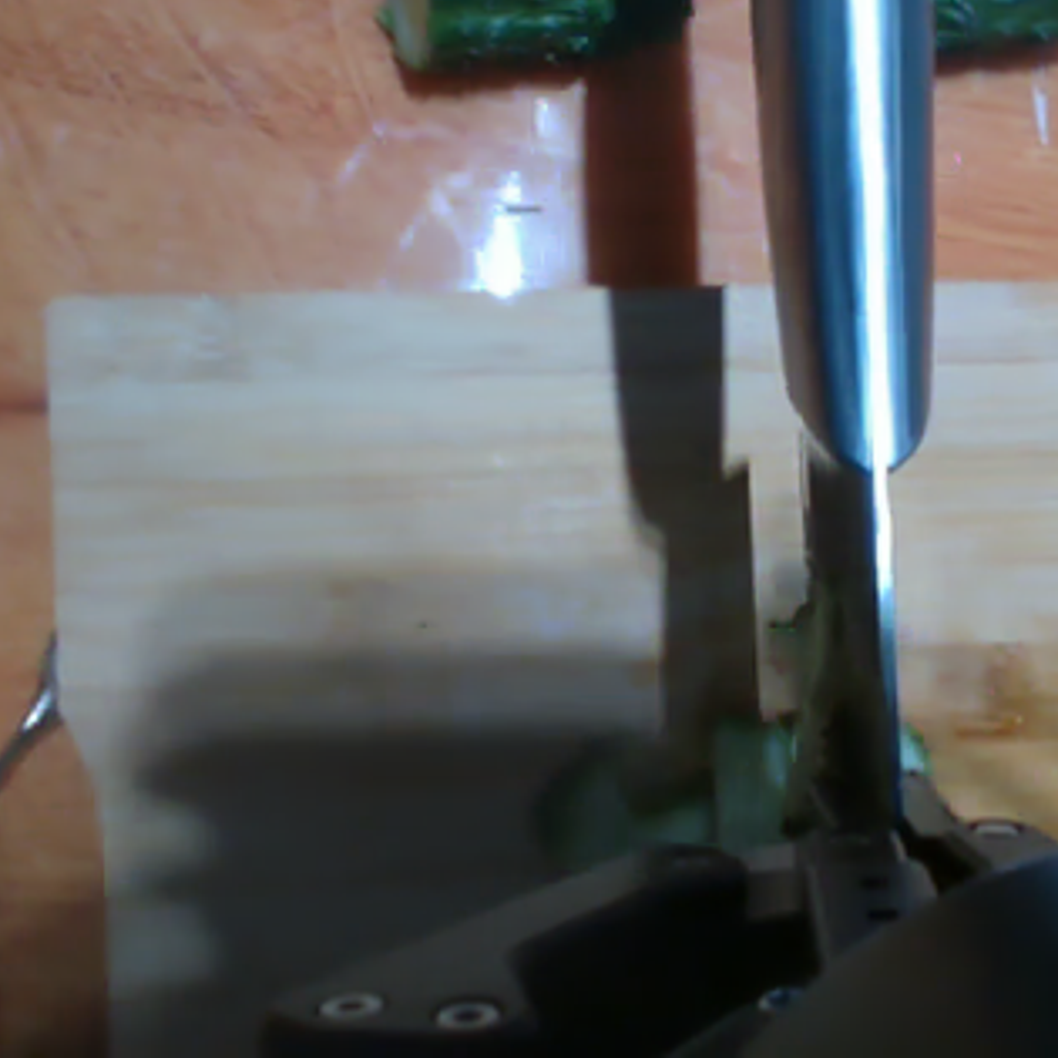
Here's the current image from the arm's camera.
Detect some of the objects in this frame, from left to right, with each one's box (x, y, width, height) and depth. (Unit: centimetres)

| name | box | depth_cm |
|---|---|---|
| green cucumber piece | [534, 739, 181, 134] | 29.6 |
| green cucumber piece | [712, 719, 84, 134] | 30.0 |

